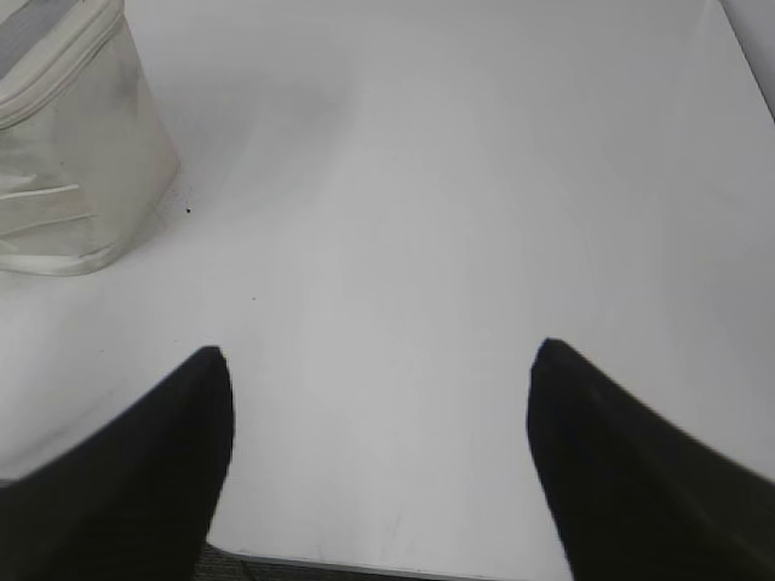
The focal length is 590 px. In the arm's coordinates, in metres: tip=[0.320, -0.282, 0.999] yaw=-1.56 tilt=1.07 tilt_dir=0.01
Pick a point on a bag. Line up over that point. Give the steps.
Bag: pixel (68, 156)
Spot straight below the gripper: below the image
Offset right in the image: about -0.174 m
Offset up in the image: about 0.205 m
Image right, in the arm's axes = (cos(yaw), sin(yaw)) = (cos(-1.56), sin(-1.56)) = (0.011, -1.000)
Image up, in the arm's axes = (-sin(yaw), cos(yaw)) = (1.000, 0.011)
Move = offset right * image right + offset up * image up = -0.174 * (0.011, -1.000) + 0.205 * (1.000, 0.011) = (0.203, 0.176) m
New position = tip + move = (0.320, -0.282) + (0.203, 0.176) = (0.523, -0.106) m
Distance to move = sqrt(0.203^2 + 0.176^2) = 0.269 m
Lined up before the move (within 0.02 m)? 0.269 >= 0.02, so no
